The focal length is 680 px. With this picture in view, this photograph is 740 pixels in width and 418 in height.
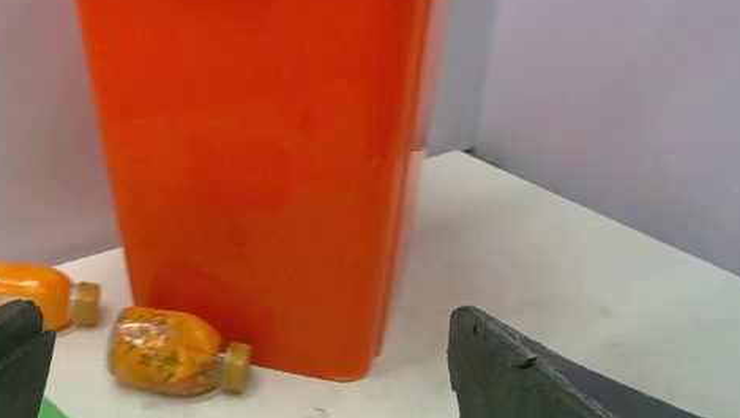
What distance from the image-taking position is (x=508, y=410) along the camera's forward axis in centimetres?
11.5

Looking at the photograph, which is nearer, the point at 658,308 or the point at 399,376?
the point at 399,376

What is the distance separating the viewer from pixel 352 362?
0.583m

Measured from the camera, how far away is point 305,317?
1.848ft

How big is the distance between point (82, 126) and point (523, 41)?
2.026 feet

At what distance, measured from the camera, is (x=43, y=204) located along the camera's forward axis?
69.2 cm

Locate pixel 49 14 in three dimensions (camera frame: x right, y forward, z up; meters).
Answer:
(-0.307, 0.625, 0.188)

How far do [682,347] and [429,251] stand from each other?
26.5 cm

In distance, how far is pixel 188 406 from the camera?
547 mm

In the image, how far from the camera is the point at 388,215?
0.521 m

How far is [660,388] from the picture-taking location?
0.619 m

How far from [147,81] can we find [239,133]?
7.7cm

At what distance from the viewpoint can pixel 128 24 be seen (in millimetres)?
462

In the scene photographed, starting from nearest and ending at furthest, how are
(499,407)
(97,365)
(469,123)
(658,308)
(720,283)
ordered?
(499,407)
(97,365)
(658,308)
(720,283)
(469,123)

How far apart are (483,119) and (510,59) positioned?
0.104 meters

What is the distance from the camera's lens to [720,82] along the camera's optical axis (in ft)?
2.685

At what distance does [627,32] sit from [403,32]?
21.13 inches

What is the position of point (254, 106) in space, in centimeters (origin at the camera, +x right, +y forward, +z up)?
(-8.1, 47.5, 7.2)

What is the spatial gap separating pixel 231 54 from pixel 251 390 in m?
0.283

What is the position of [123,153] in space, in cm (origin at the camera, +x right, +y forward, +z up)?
(-19.5, 52.1, 4.4)

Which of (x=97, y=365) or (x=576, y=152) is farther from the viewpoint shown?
(x=576, y=152)

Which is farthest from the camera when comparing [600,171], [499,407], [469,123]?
[469,123]

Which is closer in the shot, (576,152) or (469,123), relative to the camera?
(576,152)
